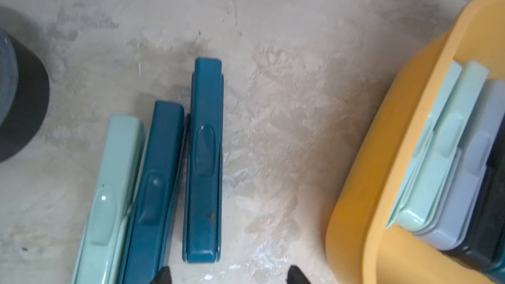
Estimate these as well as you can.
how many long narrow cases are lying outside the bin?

three cases

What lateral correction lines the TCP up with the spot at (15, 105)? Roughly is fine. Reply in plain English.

Approximately 15 cm left.

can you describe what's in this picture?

a top-down view of long plastic cases on a mottled grey surface, with more of them in a yellow-orange bin on the right and a dark round object at the left edge.

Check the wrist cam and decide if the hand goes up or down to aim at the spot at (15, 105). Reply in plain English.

Go up to aim at the spot at (15, 105).

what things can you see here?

there are some long narrow plastic cases in teal, pale green, grey and black, a yellow-orange bin, and part of a dark round object on a grey surface.

